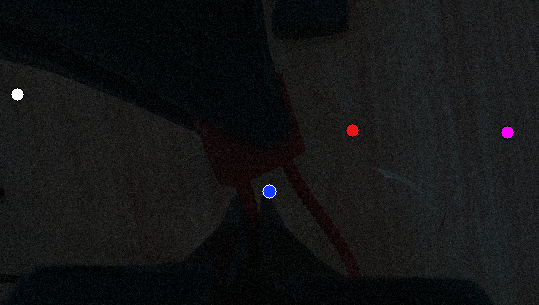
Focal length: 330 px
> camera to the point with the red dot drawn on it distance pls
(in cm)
25.6
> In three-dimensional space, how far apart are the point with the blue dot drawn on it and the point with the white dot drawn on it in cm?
35.3
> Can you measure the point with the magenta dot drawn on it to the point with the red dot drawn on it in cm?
10.0
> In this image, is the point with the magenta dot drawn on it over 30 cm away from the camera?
No
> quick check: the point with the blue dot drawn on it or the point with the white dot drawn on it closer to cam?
point with the blue dot drawn on it
